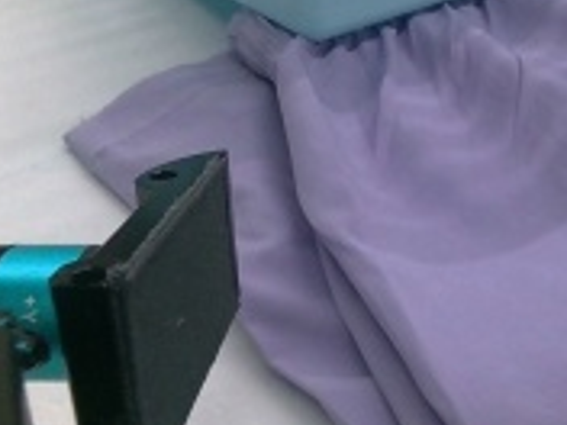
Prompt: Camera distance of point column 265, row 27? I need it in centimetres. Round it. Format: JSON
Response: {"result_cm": 23}

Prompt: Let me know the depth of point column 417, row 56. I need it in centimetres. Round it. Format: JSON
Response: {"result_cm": 22}

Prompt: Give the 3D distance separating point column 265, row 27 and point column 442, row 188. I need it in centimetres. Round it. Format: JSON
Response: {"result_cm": 8}

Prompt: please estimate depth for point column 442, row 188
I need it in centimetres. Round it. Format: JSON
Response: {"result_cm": 19}

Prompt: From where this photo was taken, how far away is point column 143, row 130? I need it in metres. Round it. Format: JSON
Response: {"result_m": 0.22}

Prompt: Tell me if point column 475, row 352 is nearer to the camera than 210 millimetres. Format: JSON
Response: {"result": true}

